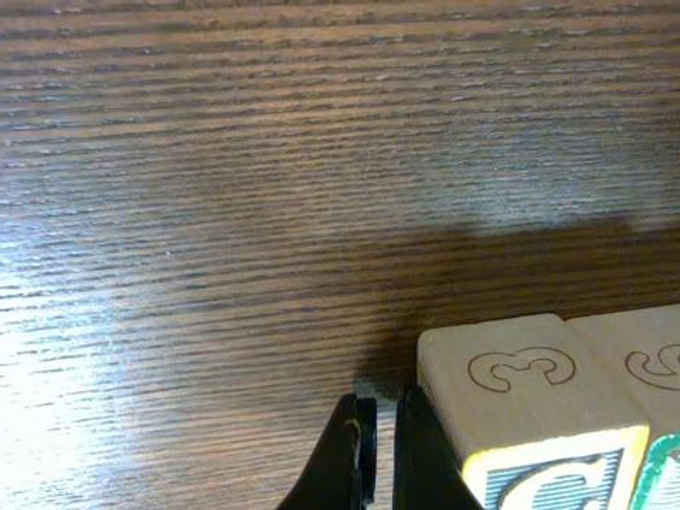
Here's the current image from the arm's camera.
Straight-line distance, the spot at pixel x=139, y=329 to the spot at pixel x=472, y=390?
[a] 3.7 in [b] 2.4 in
b
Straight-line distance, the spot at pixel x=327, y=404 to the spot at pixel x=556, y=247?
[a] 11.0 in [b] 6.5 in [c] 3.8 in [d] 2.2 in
d
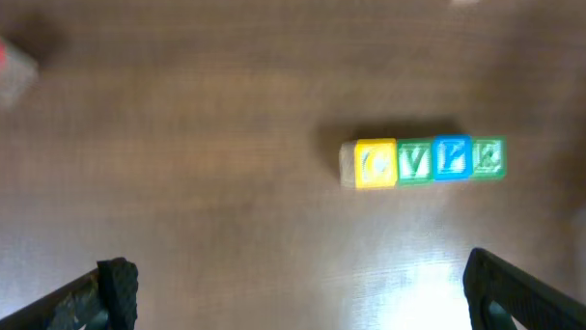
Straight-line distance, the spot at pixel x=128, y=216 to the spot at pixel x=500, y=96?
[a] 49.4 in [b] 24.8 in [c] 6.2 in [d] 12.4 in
d
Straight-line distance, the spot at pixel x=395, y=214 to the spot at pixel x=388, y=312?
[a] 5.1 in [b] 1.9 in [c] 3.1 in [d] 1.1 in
c
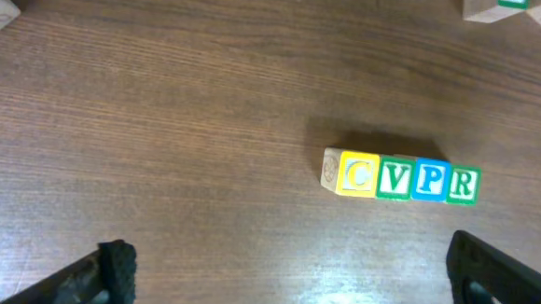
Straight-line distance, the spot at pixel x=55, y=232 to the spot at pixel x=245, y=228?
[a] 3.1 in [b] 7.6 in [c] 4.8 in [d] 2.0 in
c
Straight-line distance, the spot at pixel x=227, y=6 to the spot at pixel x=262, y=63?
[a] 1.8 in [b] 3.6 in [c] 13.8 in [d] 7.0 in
a
